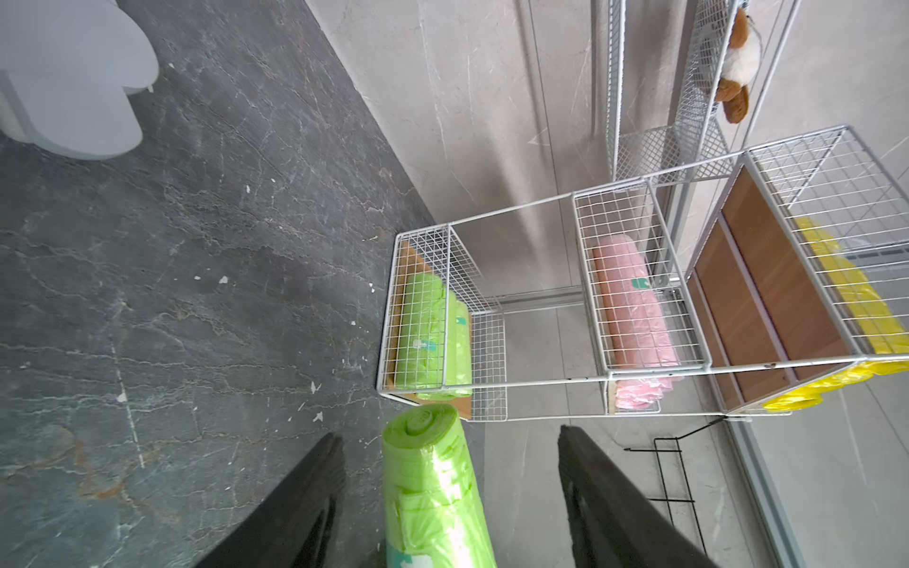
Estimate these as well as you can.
- Distance from the jaw tips to the outermost pink roll at <642, 341> along the approach axis?
- Around 16.5 centimetres.
- Quick one: fingertip distance to the green roll at <421, 344>?
- Around 27.7 centimetres.
- What side-to-side motion aligns the claw with the outermost pink roll at <642, 341>?
- Right 16.9 centimetres.
